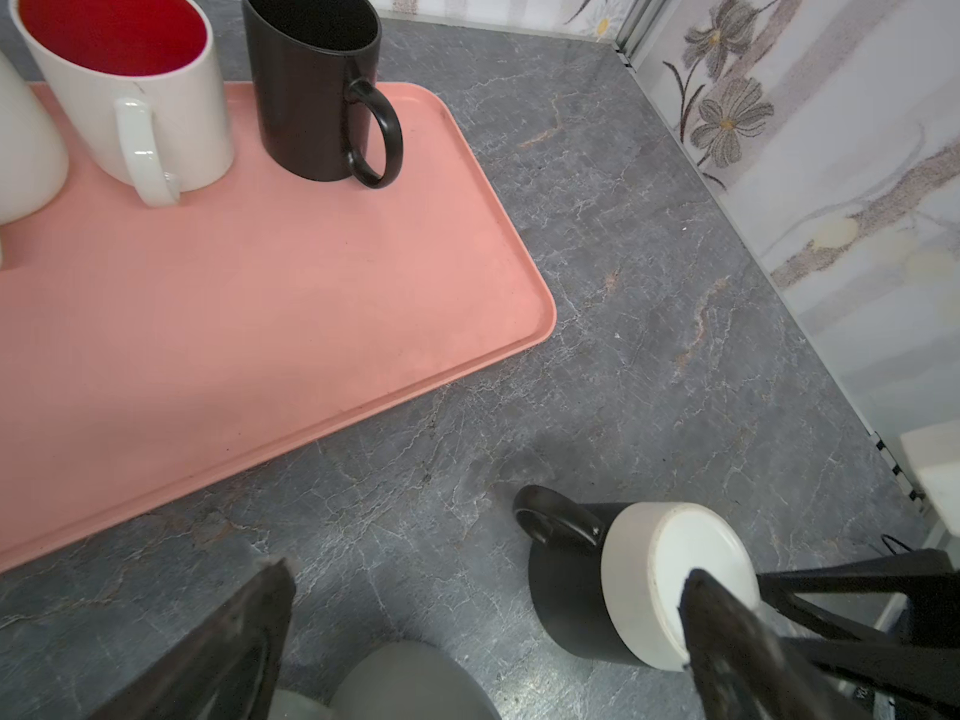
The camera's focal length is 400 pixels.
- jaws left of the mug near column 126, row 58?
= No
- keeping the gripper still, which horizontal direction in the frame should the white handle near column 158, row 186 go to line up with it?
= right
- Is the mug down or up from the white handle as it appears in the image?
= up
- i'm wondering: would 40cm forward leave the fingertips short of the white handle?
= No
